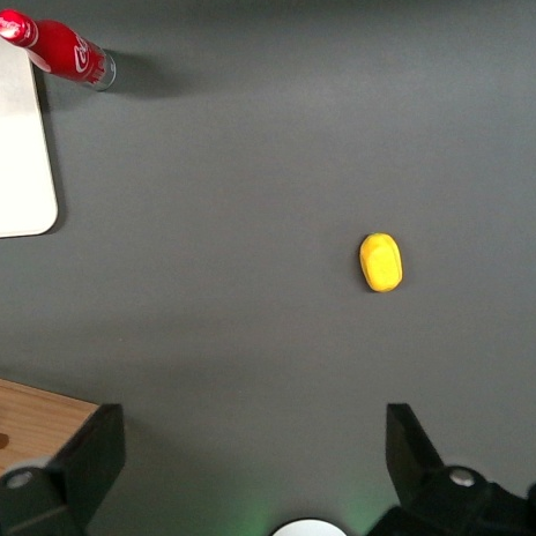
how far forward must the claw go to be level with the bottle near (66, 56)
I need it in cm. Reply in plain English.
Depth-wise, along the approach, the bottle near (66, 56) lies in front of the fingers by 31.3 cm.
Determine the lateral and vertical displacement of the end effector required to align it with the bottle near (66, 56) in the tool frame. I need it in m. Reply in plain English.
To line the gripper up with the bottle near (66, 56) in its own frame, it should move 0.202 m left and 0.217 m up.
